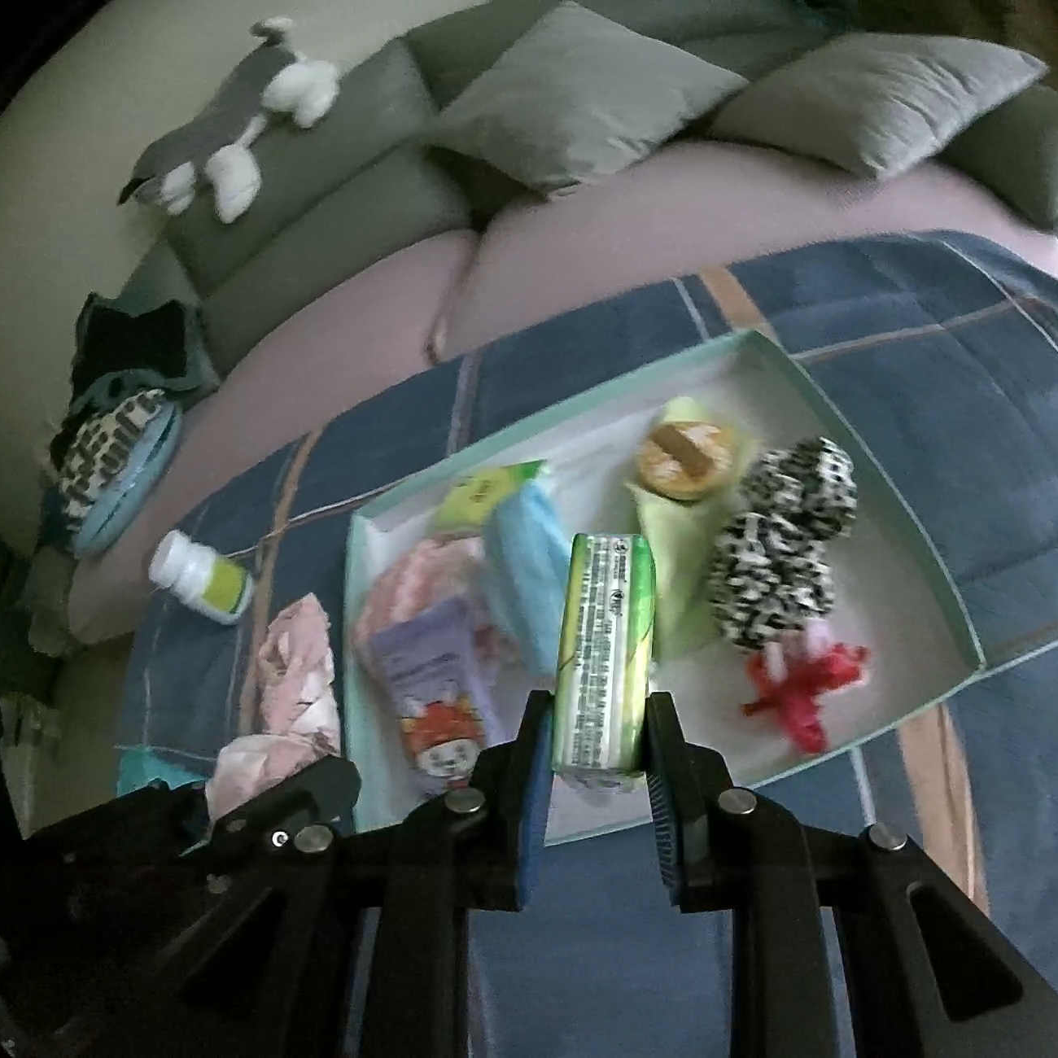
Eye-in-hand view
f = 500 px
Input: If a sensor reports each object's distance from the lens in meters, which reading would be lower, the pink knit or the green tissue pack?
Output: the green tissue pack
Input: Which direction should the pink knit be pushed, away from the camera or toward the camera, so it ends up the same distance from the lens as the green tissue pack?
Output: toward the camera
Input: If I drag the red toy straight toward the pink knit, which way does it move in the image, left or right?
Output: left
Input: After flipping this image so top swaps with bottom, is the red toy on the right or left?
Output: right
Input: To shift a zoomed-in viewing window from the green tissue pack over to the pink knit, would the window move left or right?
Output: left
